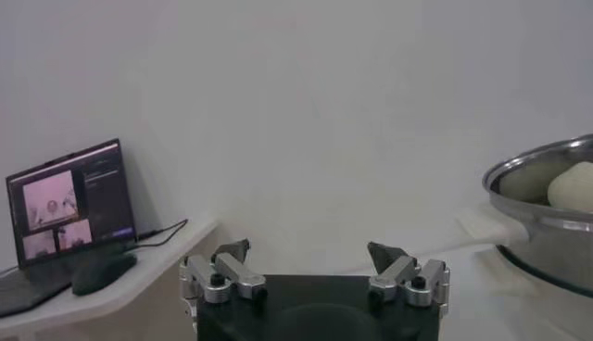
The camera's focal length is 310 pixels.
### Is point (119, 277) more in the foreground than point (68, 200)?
Yes

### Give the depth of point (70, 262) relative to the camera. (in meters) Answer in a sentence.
Point (70, 262) is at a depth of 0.644 metres.

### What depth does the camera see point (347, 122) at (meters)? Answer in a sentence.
The estimated depth of point (347, 122) from the camera is 0.642 metres.

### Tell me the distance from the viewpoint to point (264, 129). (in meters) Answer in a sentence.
The z-distance from the camera to point (264, 129) is 0.672 metres.

